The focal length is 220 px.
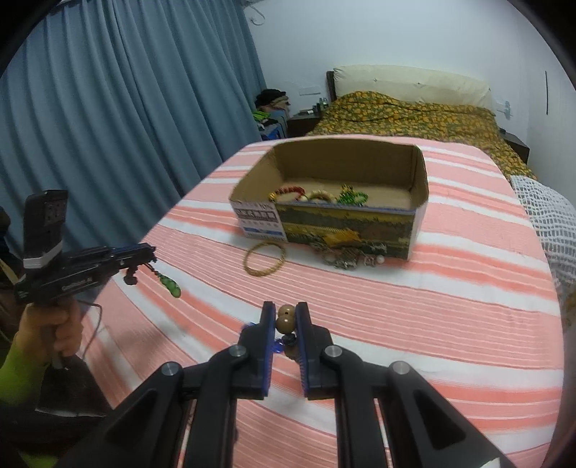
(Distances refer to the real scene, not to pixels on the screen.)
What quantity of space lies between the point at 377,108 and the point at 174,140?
66.85 inches

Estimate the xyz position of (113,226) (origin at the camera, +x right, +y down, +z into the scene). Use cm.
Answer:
(-106.7, -14.2, 107.8)

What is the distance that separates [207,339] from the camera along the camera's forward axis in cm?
26.7

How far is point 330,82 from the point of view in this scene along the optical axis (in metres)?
1.822

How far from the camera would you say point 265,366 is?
7.1 cm

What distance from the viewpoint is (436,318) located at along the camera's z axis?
0.206m

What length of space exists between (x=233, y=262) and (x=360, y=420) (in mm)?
333

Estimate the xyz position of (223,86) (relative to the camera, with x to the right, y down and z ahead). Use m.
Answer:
(-0.523, -1.409, 1.483)

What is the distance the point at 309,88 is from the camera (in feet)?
6.719

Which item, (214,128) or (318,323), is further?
(214,128)

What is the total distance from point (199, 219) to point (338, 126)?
163.0cm

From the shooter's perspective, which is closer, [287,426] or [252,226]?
[287,426]

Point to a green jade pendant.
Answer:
(171, 286)

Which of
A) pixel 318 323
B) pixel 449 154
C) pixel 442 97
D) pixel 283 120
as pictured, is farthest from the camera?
pixel 283 120

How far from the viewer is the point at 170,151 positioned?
1.320 metres

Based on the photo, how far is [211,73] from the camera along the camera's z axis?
1.353 m

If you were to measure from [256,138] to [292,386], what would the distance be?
2.126 m

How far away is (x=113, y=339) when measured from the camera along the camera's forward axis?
11.52 inches
